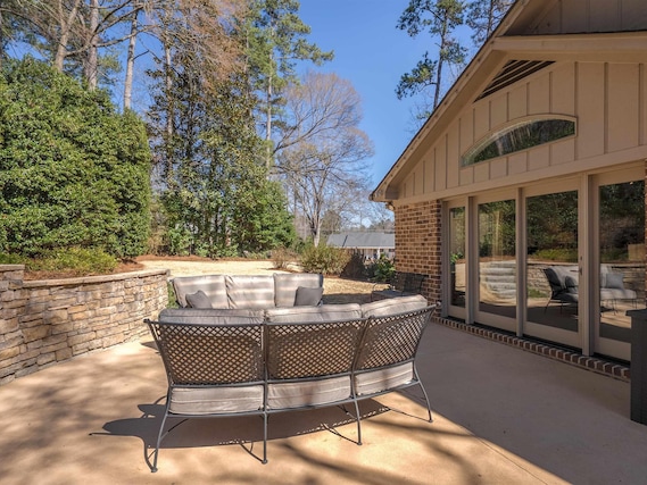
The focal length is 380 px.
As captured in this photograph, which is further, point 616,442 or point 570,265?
point 570,265

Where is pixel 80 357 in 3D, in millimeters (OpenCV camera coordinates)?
(-2935, 1389, 4735)

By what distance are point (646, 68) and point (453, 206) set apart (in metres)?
3.14

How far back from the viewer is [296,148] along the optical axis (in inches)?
931

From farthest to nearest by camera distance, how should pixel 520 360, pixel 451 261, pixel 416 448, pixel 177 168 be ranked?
pixel 177 168 > pixel 451 261 > pixel 520 360 > pixel 416 448

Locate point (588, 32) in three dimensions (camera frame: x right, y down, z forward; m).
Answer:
(2.88, -2.29, 4.03)

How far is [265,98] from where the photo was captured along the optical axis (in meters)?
21.6

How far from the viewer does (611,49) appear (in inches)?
139

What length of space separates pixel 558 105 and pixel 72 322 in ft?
20.8

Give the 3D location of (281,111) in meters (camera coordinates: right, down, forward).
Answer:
(-2.39, -7.52, 22.04)

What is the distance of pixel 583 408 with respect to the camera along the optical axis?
3.12 m

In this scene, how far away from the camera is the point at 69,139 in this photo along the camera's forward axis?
19.8 ft

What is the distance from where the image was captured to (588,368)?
3.99 metres

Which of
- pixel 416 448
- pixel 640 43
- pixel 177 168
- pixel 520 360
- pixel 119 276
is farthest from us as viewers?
pixel 177 168

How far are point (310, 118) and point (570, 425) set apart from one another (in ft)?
75.8

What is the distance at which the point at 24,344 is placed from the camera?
4.13m

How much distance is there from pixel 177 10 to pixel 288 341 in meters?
12.1

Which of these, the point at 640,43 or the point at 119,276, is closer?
the point at 640,43

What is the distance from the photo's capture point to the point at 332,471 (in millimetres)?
2314

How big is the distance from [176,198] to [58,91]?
978 cm

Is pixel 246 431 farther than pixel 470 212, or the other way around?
pixel 470 212

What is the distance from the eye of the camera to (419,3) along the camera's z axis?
48.5ft

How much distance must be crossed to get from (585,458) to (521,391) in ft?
3.63
